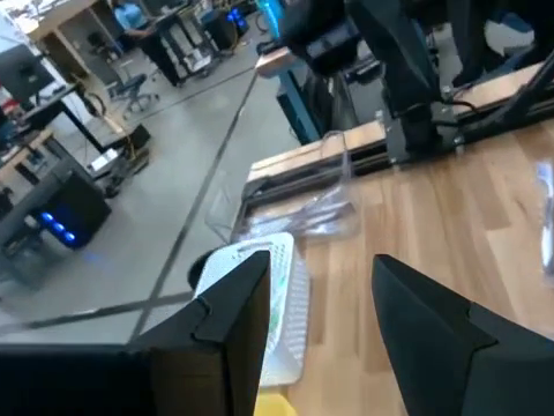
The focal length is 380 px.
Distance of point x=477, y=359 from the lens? 0.06m.
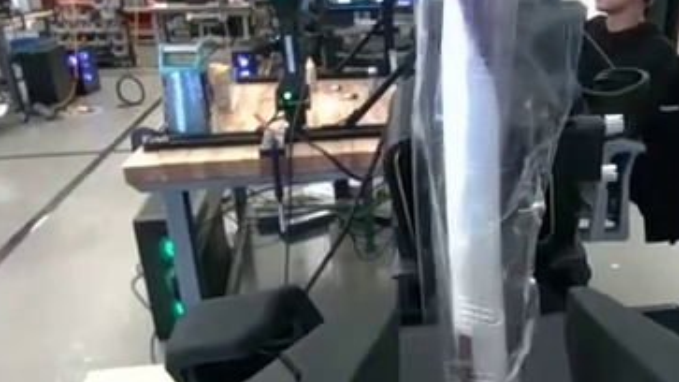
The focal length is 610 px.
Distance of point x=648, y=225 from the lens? 1.96m.
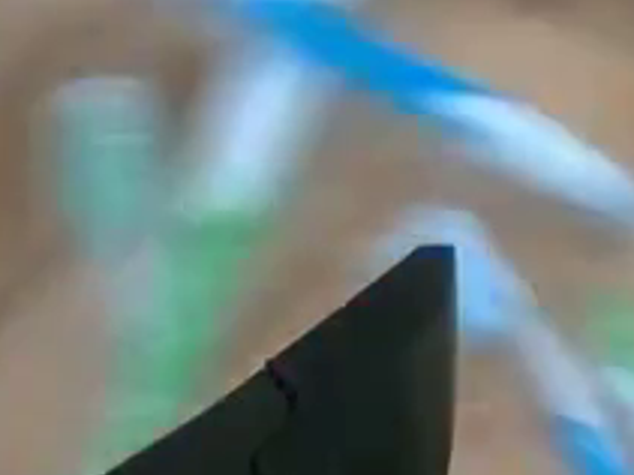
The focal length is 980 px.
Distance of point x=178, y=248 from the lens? 0.20m.
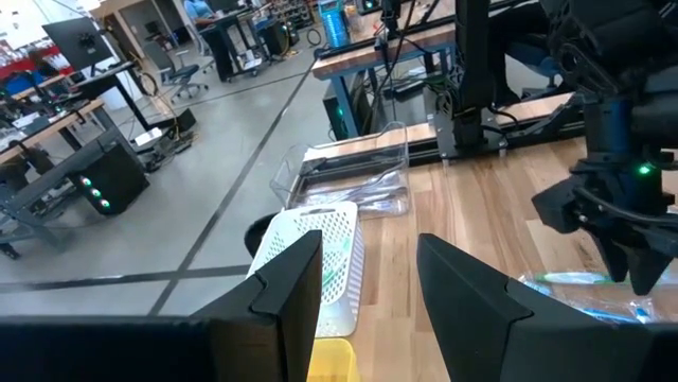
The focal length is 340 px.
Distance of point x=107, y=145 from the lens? 3.17m.
